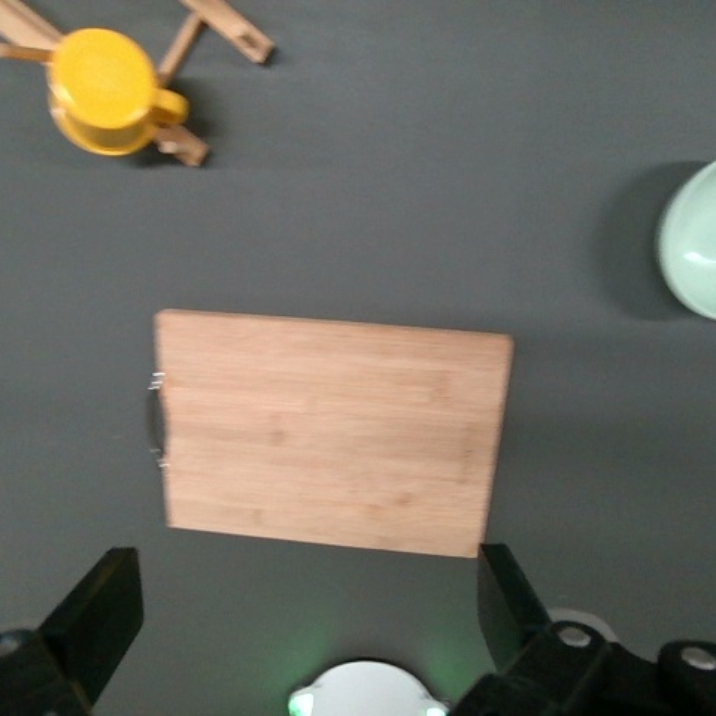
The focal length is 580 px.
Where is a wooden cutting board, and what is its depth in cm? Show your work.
Location: (315, 431)
Endpoints: (165, 419), (495, 446)
Apparent size = sqrt((495 - 165)**2 + (446 - 419)**2) = 331 px
Real size ~ 32.8 cm
Depth = focal length * real size / apparent size = 580 * 32.8 / 331 = 57.5 cm
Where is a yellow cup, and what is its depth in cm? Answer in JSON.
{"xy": [109, 105], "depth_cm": 40.4}
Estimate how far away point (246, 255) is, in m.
0.533
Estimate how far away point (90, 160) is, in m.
0.518
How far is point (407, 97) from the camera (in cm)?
48.0
